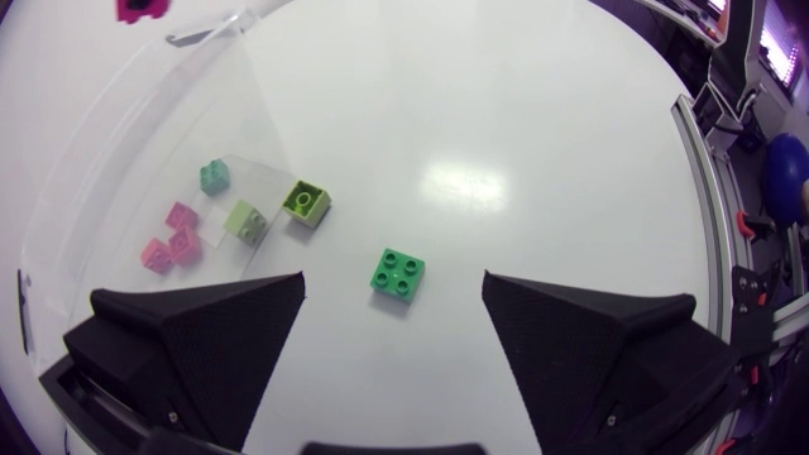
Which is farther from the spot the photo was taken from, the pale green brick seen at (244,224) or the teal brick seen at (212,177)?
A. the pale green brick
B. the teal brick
A.
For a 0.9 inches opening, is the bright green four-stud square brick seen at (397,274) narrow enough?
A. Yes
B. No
B.
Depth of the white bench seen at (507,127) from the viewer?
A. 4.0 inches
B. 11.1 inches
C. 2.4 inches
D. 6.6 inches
B.
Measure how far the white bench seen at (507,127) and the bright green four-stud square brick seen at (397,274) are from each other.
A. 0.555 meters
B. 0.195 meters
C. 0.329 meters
B.
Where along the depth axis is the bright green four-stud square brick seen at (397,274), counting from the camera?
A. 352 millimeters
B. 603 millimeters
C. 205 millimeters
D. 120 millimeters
C.
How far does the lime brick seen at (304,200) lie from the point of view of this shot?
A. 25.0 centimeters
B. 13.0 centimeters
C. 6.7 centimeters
A.
